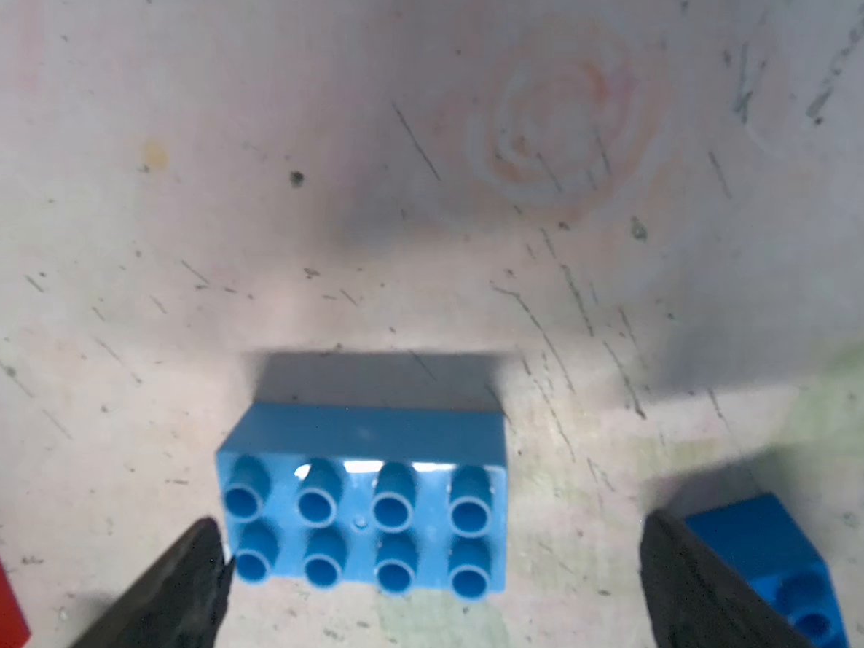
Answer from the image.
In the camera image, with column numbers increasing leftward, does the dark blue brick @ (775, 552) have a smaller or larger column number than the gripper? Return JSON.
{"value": "smaller"}

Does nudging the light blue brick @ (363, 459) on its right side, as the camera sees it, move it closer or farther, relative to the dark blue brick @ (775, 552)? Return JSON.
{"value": "farther"}

